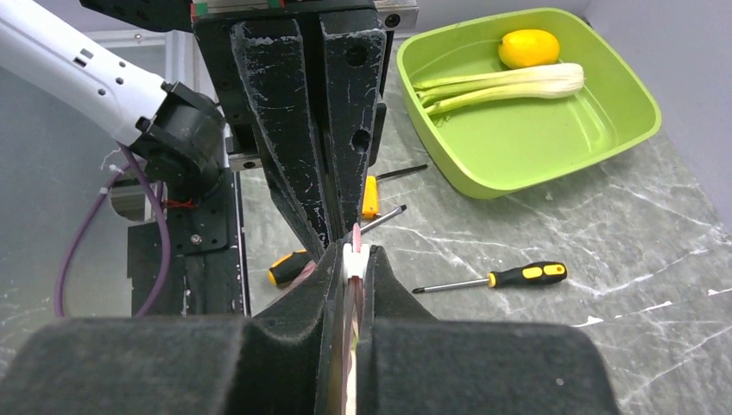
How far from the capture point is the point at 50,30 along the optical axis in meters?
0.303

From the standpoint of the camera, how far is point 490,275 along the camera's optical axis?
473 millimetres

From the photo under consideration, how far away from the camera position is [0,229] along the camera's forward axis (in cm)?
43.5

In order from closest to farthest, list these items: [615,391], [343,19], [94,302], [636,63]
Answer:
[343,19] → [94,302] → [615,391] → [636,63]

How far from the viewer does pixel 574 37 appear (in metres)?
0.618

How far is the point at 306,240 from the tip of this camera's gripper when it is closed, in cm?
4.7

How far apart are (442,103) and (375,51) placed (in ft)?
1.501

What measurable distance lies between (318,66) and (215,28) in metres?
0.035

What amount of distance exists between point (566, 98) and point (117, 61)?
0.637 meters

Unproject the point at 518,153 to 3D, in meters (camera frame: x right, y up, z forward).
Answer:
(0.224, 0.080, 0.574)

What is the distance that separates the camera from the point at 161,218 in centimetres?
42.1

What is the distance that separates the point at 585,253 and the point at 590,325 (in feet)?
0.322

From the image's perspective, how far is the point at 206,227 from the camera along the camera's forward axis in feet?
1.499

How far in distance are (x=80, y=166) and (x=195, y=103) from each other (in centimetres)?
22.8

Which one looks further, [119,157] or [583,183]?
[583,183]

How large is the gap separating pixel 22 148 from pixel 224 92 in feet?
1.723

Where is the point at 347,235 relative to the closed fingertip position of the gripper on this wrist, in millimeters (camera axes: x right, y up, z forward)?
(-5, 6, 8)

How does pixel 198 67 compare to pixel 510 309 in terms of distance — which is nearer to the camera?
pixel 510 309

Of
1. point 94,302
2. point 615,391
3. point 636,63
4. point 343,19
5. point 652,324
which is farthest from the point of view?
point 636,63

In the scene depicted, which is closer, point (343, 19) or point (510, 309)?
point (343, 19)

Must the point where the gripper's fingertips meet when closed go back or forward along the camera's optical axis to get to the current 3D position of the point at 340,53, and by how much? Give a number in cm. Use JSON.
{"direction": "back", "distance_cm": 2.6}

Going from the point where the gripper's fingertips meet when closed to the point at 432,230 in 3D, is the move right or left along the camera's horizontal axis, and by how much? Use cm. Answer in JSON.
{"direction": "right", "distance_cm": 8.5}

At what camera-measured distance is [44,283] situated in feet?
1.362

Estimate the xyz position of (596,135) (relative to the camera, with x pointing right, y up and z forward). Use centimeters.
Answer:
(36.5, 11.5, 60.7)

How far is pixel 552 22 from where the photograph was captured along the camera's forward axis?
61.9 centimetres

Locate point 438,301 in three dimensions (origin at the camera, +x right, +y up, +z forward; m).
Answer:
(0.082, -0.118, 0.464)

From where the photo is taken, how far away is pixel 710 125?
0.575 m
